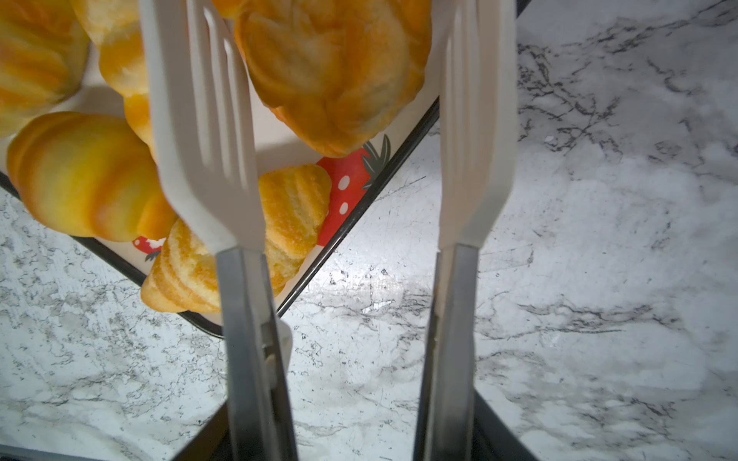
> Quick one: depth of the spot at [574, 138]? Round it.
6 in
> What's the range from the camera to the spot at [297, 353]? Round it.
8 in
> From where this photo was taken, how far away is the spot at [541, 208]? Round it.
6 in
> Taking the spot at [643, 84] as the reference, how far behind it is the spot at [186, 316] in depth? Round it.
2 in
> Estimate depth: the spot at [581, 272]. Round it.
7 in
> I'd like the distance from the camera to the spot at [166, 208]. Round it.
6 in
